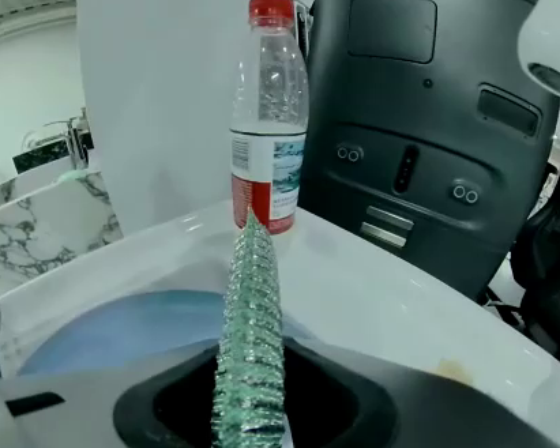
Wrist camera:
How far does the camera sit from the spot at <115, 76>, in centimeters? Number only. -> 16
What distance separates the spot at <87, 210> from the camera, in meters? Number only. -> 0.39
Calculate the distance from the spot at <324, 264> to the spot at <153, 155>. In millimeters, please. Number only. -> 246
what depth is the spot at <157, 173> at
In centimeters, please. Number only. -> 24
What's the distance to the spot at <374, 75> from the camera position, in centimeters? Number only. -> 33
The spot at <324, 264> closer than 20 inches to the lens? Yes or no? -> Yes
